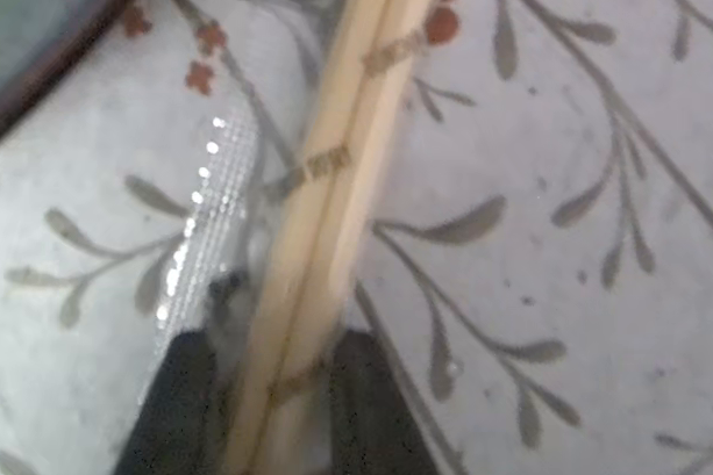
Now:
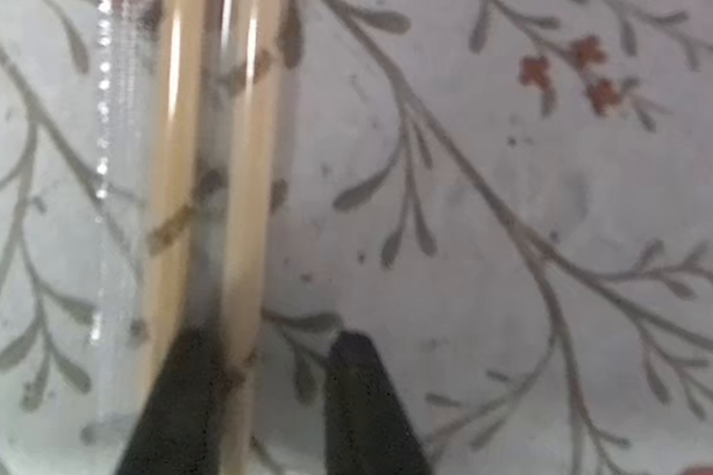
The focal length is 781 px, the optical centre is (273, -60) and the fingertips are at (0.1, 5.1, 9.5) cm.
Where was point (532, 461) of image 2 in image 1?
out of view
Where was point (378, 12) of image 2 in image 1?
[586, 23]
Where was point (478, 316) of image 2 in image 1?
[703, 341]
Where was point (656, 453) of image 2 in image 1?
out of view
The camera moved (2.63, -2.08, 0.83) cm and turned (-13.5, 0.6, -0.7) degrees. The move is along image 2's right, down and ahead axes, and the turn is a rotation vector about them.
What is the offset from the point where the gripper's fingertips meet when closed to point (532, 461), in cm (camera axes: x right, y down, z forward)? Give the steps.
Match in image 1: out of view, so can't triangulate
Depth by eye: about 10.2 cm
Right of the camera: about 3.4 cm
Down from the camera: about 6.4 cm
Offset = (right, down, depth) - fingertips = (3.4, 6.4, 10.2) - (0.1, 5.1, 9.5) = (3.3, 1.3, 0.7) cm
Between the fingers? maybe
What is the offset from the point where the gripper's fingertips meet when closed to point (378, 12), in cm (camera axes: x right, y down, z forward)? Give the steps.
Match in image 1: (586, 23)
Lens distortion: small
Corrected for the turn = (586, 23) rotated by (13.5, -0.6, 0.7) degrees = (577, -158)
Parallax in x = 577 - 378 = 199 px
Pixels from centre = 577 - 273 = 304 px
Depth = (focal length * move right - pixels from centre * move ahead) / parallax = (781 * 2.63 - 304 * 0.83) / 199 = (2054.03 - 252.32) / 199 = 1801.71 / 199 = 9.1 cm
Right of the camera = (x - centre x) * depth / focal length = (378 - 273) * 9.1 / 781 = 1.2 cm
Down from the camera = (y - centre y) * depth / focal length = (12 - (-60)) * 9.1 / 781 = 0.8 cm
Offset = (right, down, depth) - fingertips = (1.2, 0.8, 9.1) - (0.1, 5.1, 9.5) = (1.1, -4.3, -0.4) cm
Between the fingers? no
